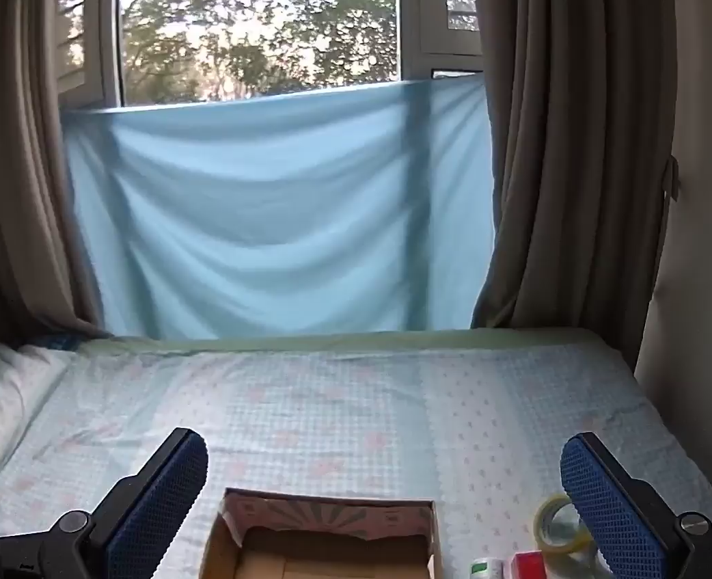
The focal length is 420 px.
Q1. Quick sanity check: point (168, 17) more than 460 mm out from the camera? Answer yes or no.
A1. Yes

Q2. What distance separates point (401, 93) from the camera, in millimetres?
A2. 1018 mm

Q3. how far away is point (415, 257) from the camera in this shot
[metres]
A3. 1.217 m

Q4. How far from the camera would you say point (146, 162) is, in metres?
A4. 1.106 m

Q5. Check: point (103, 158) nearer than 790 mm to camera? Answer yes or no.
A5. No

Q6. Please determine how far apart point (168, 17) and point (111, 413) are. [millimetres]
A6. 1087 mm

